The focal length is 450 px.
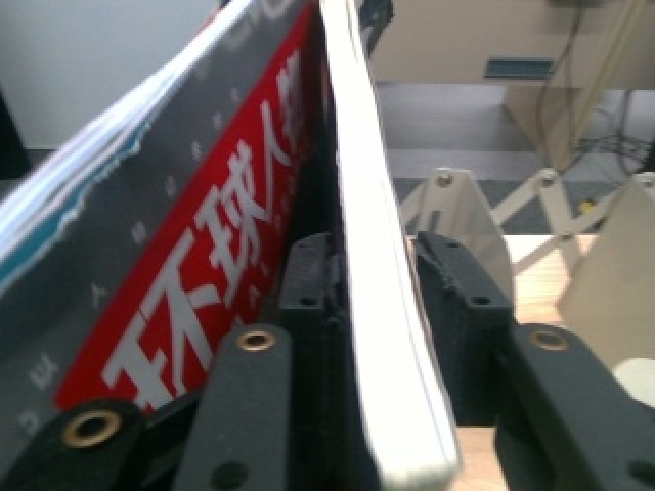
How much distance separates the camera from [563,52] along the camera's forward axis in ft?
4.553

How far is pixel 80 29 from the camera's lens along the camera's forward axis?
1271 mm

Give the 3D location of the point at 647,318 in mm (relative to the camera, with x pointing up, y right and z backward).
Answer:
(-45, 199, -274)

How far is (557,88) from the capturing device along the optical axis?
150.5 cm

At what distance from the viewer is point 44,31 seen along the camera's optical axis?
1.276 m

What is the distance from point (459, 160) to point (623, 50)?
61.3 cm

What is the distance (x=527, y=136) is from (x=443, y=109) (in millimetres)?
392

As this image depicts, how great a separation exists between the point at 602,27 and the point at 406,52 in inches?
23.44

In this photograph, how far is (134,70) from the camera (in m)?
1.360

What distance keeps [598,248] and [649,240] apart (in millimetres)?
49

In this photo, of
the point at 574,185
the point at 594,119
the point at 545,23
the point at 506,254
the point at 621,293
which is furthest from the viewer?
the point at 594,119

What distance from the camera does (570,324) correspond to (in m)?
0.357

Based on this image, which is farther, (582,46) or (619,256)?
(582,46)

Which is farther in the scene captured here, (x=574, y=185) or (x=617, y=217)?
(x=574, y=185)

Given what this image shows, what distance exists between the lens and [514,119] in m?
1.967

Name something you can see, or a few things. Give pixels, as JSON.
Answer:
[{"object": "thin white book", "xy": [375, 205]}]

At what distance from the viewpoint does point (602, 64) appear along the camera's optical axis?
1.418 meters

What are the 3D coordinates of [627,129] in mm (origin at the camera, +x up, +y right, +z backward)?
(470, 1219, -1790)
